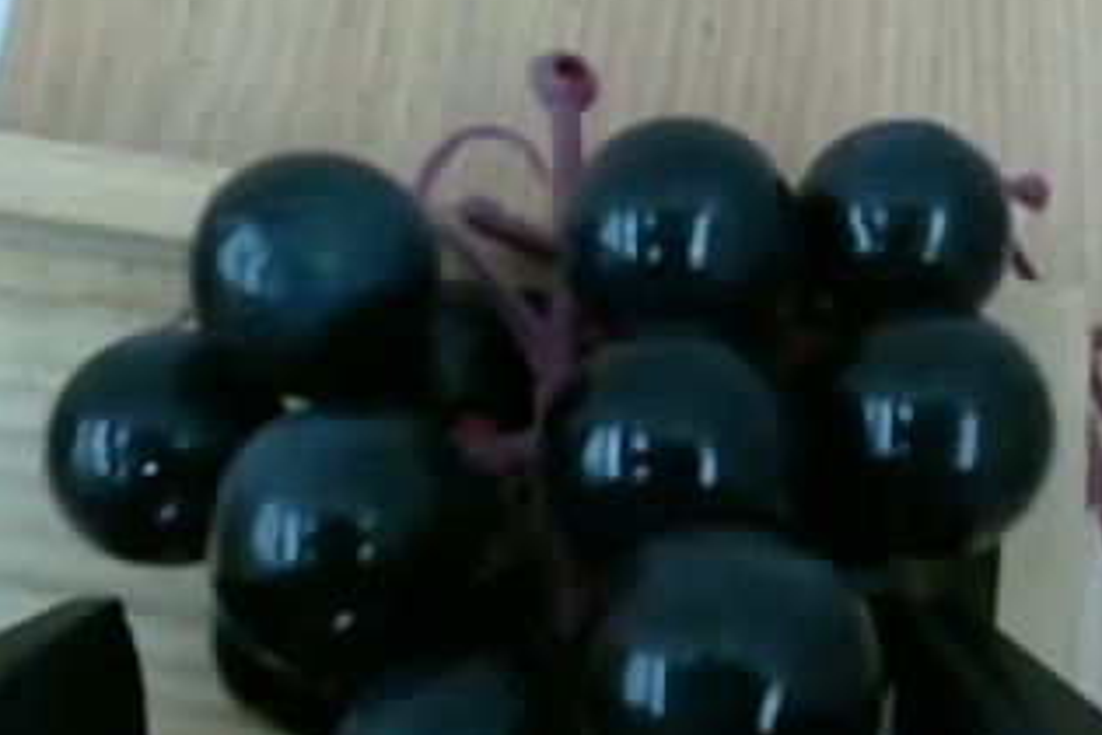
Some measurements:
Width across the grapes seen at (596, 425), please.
1.8 cm.
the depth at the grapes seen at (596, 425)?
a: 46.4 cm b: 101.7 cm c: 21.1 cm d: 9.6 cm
d: 9.6 cm
